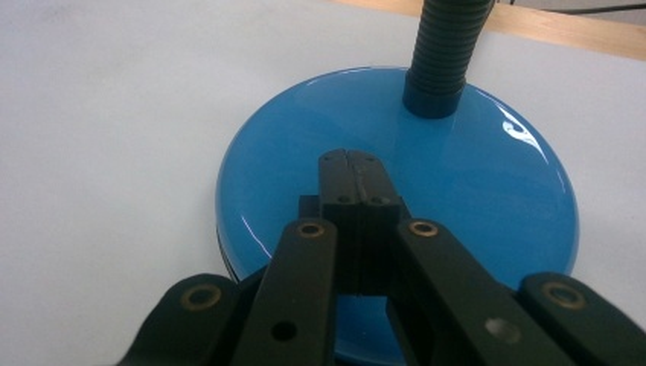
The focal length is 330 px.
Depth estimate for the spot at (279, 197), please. 4.7 inches
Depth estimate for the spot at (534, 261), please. 4.1 inches
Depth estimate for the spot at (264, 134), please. 5.4 inches
